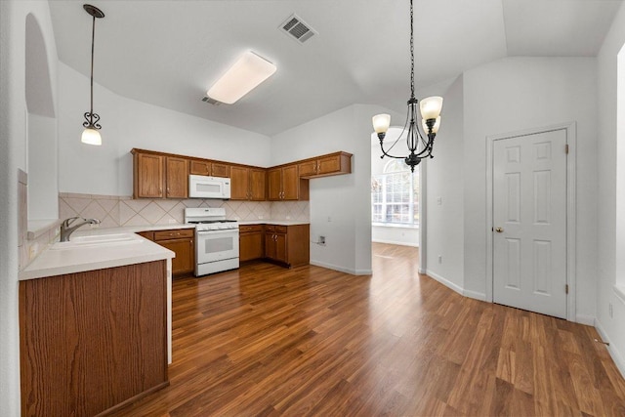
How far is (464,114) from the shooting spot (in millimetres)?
2984

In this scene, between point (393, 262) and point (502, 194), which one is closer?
point (502, 194)

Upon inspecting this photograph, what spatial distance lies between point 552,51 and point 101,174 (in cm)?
596

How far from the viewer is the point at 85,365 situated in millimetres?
1228

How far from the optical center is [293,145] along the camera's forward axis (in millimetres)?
5137

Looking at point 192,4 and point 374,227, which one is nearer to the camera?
point 192,4

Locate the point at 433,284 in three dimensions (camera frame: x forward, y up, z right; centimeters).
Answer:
(346, -117, 185)

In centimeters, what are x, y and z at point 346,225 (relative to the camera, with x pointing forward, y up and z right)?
(414, -31, 62)

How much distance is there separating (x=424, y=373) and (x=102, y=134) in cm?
500

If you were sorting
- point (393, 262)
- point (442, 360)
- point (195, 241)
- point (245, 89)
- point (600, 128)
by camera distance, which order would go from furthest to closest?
point (393, 262), point (195, 241), point (245, 89), point (600, 128), point (442, 360)

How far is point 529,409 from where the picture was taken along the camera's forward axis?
1341 millimetres

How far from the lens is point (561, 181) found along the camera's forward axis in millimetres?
2406

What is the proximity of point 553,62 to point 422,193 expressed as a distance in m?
2.14

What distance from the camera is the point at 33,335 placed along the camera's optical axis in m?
1.09

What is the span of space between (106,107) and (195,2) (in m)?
2.61

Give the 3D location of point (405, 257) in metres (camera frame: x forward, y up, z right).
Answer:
(5.46, -1.18, 2.26)

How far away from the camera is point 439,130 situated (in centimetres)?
353

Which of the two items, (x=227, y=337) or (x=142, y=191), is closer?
(x=227, y=337)

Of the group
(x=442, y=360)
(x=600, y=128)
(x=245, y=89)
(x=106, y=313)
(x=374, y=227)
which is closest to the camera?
(x=106, y=313)

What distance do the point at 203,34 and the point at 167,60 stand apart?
772 millimetres

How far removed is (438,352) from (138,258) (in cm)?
234

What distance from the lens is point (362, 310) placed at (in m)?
2.62

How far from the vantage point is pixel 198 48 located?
2.56 meters
